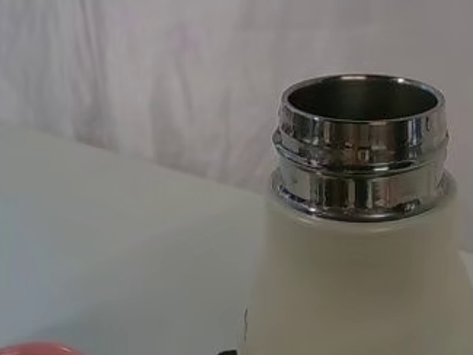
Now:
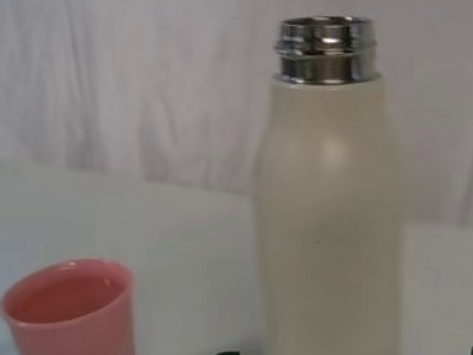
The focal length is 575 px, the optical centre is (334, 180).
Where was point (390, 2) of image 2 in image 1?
out of view
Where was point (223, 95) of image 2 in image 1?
[247, 70]
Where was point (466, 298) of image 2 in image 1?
out of view
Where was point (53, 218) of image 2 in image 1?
[41, 210]
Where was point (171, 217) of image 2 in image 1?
[176, 220]
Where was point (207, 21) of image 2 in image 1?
out of view
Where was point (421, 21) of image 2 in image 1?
out of view
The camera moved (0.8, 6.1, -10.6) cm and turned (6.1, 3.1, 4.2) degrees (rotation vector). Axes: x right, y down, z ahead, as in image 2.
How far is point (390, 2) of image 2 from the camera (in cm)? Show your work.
In image 1: out of view, so can't triangulate
Depth by eye ≈ 57.6 cm
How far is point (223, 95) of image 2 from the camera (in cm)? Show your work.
In image 1: (247, 70)
Lens distortion: small
Corrected for the turn = (247, 70) rotated by (-6.1, -3.1, -4.2) degrees = (211, 139)
Shift in y = 139 - 95 = 44 px
Pixels from centre = 139 - 180 = -41 px
Depth = (focal length * move down - pixels from centre * move ahead) / shift = (575 * 6.1 - (-41) * (-10.6)) / 44 = (3507.5 - 434.6) / 44 = 3072.9 / 44 = 69.8 cm
